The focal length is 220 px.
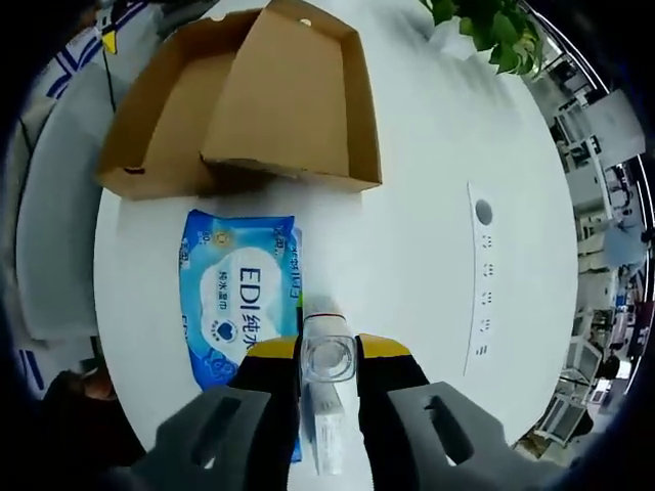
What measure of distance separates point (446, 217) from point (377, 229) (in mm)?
103

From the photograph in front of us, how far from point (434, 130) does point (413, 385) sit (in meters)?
0.328

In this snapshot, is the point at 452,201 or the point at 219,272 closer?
the point at 219,272

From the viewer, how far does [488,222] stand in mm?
261

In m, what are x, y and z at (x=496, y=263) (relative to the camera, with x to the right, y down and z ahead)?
(0.257, 0.033, 0.256)

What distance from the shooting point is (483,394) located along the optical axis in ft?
0.755

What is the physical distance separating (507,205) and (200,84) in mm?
543

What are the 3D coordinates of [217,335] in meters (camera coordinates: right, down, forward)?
(-0.098, 0.082, 0.160)

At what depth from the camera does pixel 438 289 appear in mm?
237

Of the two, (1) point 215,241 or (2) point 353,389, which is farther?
(2) point 353,389

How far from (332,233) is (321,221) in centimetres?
1.7

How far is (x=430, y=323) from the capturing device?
0.758 feet

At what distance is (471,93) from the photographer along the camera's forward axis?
0.304 metres

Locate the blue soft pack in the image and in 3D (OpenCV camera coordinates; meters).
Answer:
(237, 298), at (-0.077, 0.048, 0.169)

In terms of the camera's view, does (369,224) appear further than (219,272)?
Yes

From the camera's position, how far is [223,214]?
0.705 feet

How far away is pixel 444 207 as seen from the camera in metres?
0.252

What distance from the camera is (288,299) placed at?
179 mm

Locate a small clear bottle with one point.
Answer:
[328, 353]
